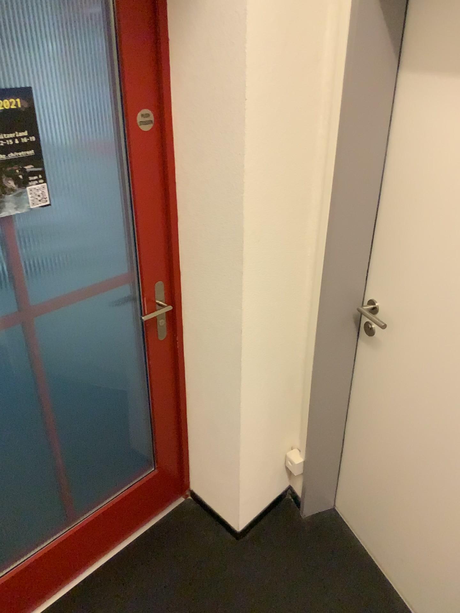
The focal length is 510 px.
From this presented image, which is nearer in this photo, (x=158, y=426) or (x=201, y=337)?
(x=201, y=337)

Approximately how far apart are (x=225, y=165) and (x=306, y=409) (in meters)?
0.99

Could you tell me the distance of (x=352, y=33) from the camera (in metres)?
1.30

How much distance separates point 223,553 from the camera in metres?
2.00

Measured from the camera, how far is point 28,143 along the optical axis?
4.17 feet

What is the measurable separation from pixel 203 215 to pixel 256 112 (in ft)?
1.16

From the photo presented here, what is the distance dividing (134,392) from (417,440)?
0.98 m

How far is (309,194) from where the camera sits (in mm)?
1621

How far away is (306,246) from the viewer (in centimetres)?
170

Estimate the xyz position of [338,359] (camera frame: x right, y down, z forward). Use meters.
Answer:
(0.39, 0.21, 1.83)

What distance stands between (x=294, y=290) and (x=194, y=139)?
0.60m

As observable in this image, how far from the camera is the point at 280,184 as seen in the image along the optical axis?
1.50 m

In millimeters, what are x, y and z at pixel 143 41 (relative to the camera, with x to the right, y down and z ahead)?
(-233, -710, 1390)

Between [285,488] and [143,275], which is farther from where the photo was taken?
[285,488]

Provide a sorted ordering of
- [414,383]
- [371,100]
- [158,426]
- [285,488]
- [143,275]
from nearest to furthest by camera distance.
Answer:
[371,100] < [414,383] < [143,275] < [158,426] < [285,488]

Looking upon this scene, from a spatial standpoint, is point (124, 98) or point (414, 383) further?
point (414, 383)

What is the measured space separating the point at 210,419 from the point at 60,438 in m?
0.54

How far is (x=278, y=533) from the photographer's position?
2.07 m

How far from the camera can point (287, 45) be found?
1322 millimetres

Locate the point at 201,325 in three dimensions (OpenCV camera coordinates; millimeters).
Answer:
(-96, 89, 1755)

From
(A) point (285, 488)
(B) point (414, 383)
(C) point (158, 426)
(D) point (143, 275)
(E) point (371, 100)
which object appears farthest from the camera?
(A) point (285, 488)

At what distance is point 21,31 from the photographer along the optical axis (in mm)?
1538

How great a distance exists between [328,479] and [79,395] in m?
1.08
